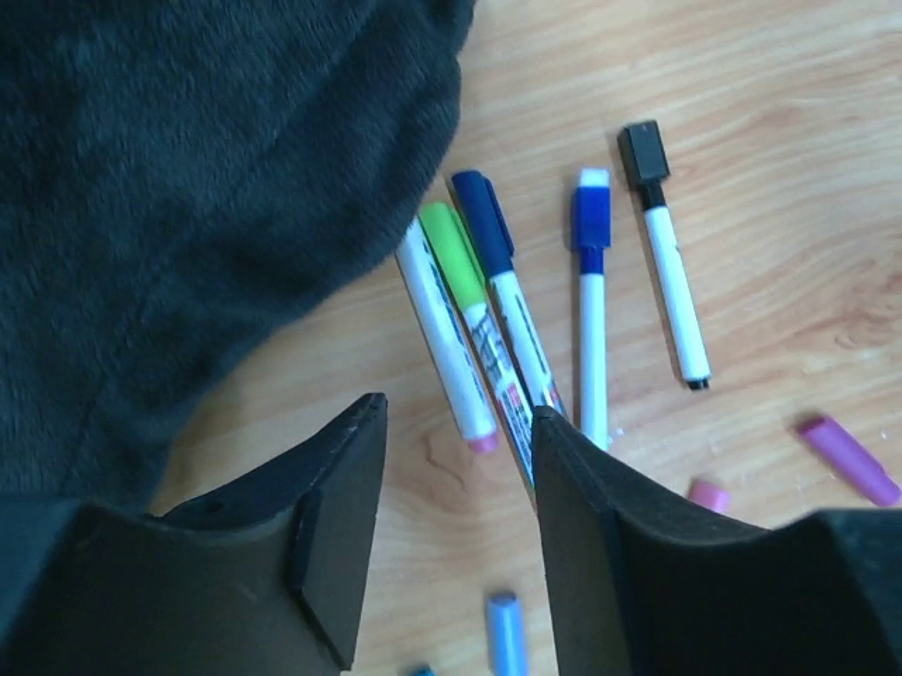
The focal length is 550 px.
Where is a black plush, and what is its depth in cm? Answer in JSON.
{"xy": [183, 183], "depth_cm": 11.3}
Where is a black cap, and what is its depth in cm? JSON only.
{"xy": [644, 149], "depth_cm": 20.7}
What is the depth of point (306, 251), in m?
0.142
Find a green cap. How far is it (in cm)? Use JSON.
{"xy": [448, 237], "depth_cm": 20.7}
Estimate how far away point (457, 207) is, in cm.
21.7
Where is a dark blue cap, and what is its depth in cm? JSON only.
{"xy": [479, 211], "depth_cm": 20.7}
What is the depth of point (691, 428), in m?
0.214
